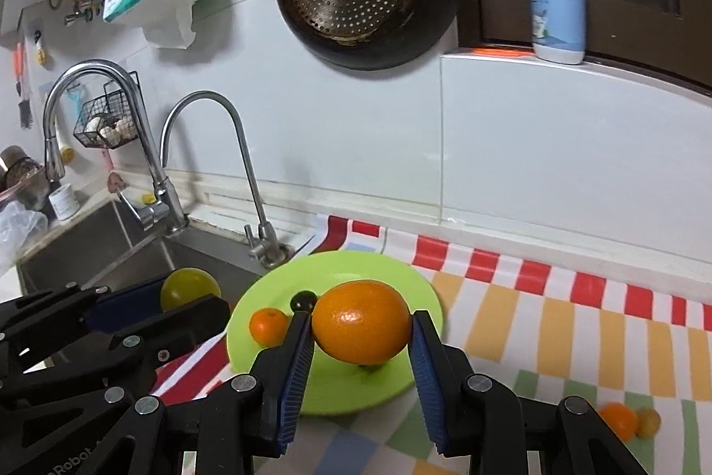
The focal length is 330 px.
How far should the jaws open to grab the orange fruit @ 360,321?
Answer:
35 mm
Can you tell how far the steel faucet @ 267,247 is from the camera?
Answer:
455 mm
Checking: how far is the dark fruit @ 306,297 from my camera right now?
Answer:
345 mm
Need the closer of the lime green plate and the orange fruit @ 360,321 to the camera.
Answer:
the orange fruit
